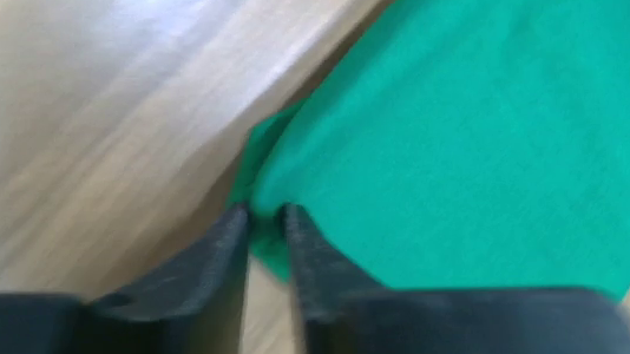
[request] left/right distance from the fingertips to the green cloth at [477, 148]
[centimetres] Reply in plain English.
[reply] With respect to the gripper tips, the lateral displacement of the green cloth at [477, 148] is 8.6 centimetres right.
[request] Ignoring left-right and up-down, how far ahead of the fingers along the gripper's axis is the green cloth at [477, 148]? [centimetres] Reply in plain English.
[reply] Projected onto the approach axis, the distance from the fingertips to the green cloth at [477, 148] comes to 4.3 centimetres.
